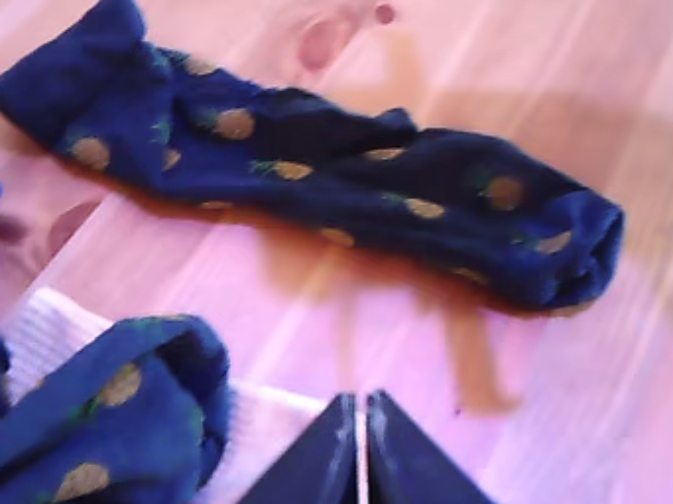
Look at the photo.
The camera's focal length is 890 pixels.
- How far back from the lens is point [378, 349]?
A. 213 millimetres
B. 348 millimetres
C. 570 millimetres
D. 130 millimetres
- B
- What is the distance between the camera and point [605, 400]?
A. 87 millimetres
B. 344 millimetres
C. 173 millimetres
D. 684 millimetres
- B
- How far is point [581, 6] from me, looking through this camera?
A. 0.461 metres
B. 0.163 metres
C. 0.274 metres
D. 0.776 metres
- A
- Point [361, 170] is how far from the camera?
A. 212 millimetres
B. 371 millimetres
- B
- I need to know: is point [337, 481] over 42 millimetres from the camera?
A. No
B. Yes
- B
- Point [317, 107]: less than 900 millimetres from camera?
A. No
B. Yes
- B
